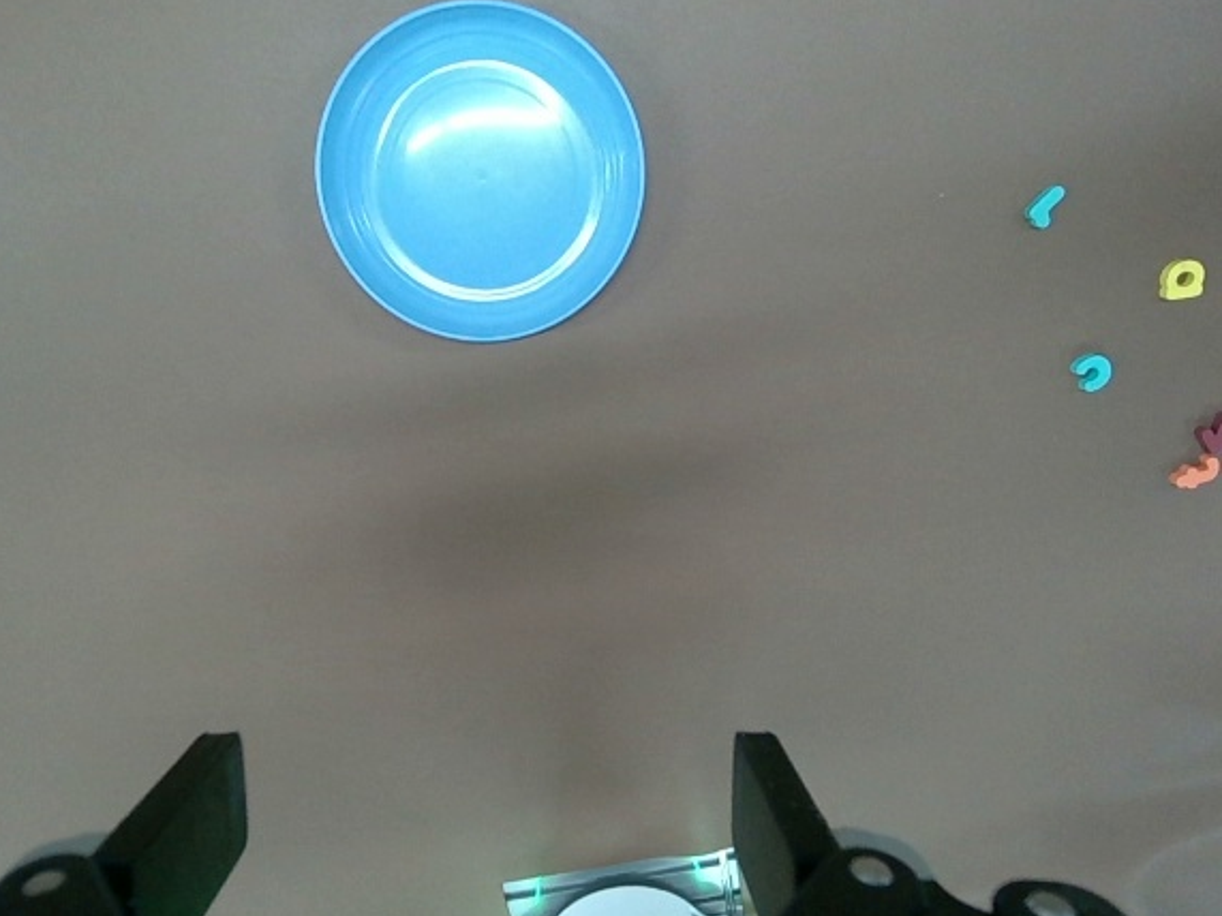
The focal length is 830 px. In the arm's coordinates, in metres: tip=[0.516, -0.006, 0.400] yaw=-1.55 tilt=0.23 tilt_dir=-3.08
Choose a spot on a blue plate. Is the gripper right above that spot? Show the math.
Blue plate: at (482, 165)
Spot straight below the gripper: (521, 337)
Offset right in the picture ~ -0.021 m
Offset up in the picture ~ 0.108 m
Picture right, in the arm's axes = (cos(yaw), sin(yaw)) = (cos(-1.55), sin(-1.55)) = (0.021, -1.000)
Picture up, in the arm's axes = (-sin(yaw), cos(yaw)) = (1.000, 0.021)
Move = offset right * picture right + offset up * picture up = -0.021 * (0.021, -1.000) + 0.108 * (1.000, 0.021) = (0.108, 0.023) m
Target = tip + move = (0.516, -0.006) + (0.108, 0.023) = (0.624, 0.017) m
Length of the move = sqrt(0.108**2 + 0.023**2) = 0.110 m
Lined up (within 0.02 m)? 0.110 >= 0.02, so no
